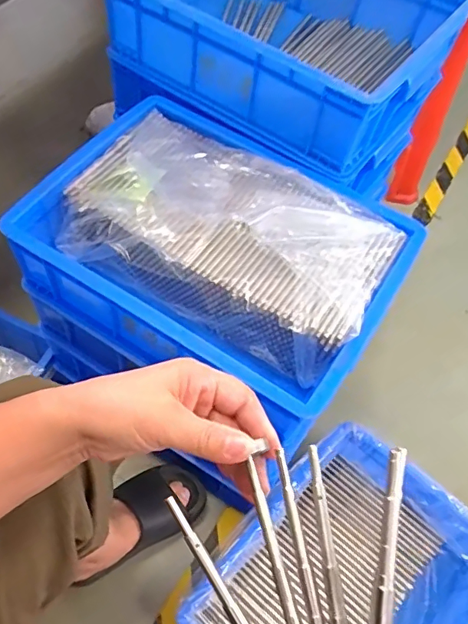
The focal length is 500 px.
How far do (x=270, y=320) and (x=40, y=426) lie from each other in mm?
322

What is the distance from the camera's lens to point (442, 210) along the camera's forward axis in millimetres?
1258

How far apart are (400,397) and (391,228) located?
0.518 meters

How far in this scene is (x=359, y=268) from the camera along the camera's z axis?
0.594 metres

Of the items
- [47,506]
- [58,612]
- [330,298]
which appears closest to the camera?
[47,506]

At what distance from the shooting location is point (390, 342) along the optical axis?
108.5cm

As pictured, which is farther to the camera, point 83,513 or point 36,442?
point 83,513

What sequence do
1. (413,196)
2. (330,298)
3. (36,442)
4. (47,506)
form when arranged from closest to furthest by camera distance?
1. (36,442)
2. (47,506)
3. (330,298)
4. (413,196)

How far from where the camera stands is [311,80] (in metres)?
0.610

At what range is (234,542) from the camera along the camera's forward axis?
2.237ft

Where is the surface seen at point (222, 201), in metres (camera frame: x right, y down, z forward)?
(-0.016, -0.127, 0.611)

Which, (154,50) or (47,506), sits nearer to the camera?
(47,506)

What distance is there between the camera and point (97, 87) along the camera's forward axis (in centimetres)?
123.7

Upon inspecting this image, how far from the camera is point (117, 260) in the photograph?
61.1 cm

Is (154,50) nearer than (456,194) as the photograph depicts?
Yes

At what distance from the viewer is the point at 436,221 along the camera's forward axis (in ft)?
4.068

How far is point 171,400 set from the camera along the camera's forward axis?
307 mm

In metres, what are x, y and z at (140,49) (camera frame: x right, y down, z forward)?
(-0.134, -0.363, 0.739)

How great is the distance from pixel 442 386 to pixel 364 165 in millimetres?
531

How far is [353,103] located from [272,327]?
0.261 meters

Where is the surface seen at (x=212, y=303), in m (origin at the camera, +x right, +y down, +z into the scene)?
(-0.026, -0.008, 0.601)

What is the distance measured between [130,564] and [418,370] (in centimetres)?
67.6

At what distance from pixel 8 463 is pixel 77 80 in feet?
3.860
